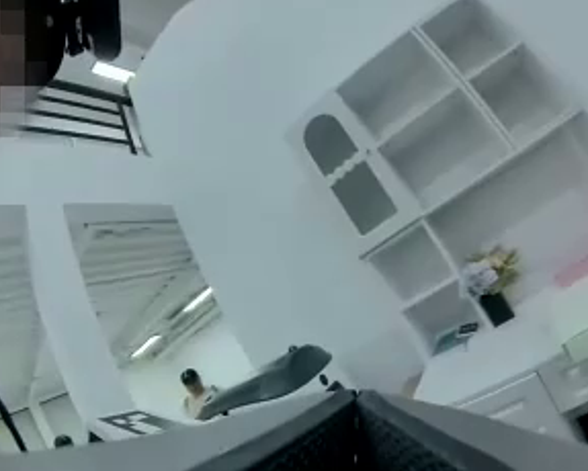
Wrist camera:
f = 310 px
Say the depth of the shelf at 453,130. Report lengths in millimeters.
Around 1148mm.
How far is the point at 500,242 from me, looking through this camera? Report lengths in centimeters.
Around 106.0cm.
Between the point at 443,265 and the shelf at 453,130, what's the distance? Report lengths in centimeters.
Around 57.9cm.
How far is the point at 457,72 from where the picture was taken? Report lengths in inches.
Around 36.6in.
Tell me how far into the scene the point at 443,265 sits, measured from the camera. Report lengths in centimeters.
Around 118.1cm.
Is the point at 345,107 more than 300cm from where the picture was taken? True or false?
False.
